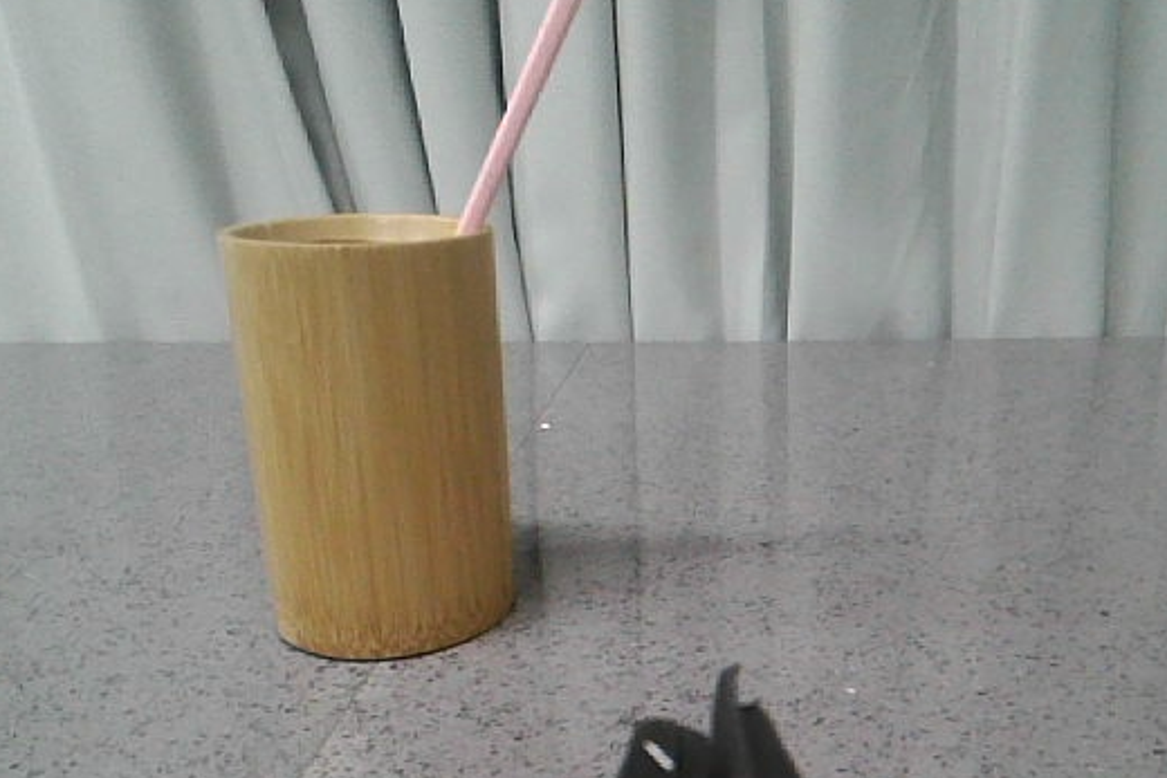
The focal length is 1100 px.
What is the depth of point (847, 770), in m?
0.293
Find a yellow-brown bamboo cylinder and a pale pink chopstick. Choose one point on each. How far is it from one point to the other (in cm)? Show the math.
Yellow-brown bamboo cylinder: at (373, 433), depth: about 32.5 cm
Pale pink chopstick: at (524, 108), depth: about 33.0 cm
Gap across the image: about 10.6 cm
Depth gap = 33.0 - 32.5 = 0.5 cm
Distance = sqrt(gap across the image^2 + depth gap^2) = sqrt(10.6^2 + 0.5^2) = 10.6 cm
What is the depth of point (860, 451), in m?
0.541
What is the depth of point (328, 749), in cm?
30.7
